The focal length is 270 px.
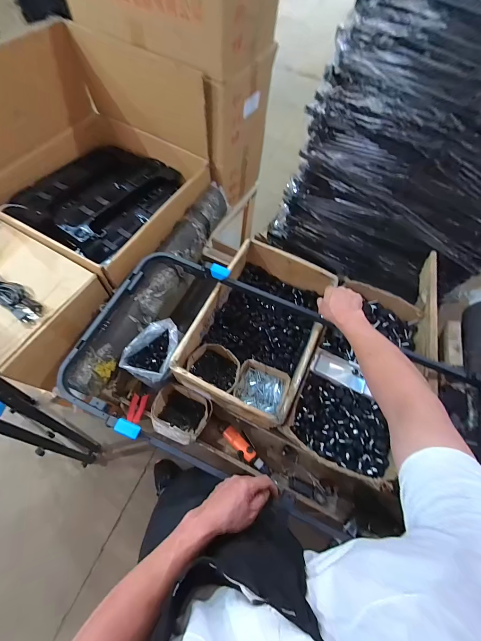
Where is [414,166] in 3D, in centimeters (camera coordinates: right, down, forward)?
(73.1, -64.6, 114.6)

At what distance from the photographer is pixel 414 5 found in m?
0.859

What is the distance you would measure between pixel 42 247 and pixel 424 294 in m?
1.256

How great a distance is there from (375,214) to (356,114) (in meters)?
0.475

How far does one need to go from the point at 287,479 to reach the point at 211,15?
1.256m

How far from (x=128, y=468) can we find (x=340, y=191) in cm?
181.3

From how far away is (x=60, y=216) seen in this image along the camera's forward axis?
923 millimetres

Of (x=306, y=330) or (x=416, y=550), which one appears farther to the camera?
(x=306, y=330)

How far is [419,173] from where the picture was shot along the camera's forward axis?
1.146 m

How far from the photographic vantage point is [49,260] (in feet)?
2.640

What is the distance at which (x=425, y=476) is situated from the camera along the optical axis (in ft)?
1.011

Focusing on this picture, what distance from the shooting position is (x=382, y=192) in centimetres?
131.1

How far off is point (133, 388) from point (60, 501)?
1020 millimetres

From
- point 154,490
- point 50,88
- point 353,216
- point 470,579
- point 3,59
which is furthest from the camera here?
point 353,216

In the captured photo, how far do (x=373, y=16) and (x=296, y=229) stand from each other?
99.5 centimetres

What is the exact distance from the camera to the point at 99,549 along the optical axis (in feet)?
4.052

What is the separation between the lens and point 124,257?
2.679ft

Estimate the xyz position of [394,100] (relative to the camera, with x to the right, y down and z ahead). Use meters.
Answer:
(0.590, -0.843, 1.046)

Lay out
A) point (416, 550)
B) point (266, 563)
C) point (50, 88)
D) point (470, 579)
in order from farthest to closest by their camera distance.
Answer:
point (50, 88) > point (266, 563) > point (416, 550) > point (470, 579)

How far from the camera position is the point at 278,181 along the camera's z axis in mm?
2277

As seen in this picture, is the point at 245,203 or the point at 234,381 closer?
the point at 234,381

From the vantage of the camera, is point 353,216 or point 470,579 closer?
point 470,579

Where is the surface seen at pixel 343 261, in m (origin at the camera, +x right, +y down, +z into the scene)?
(0.661, -0.377, 1.748)
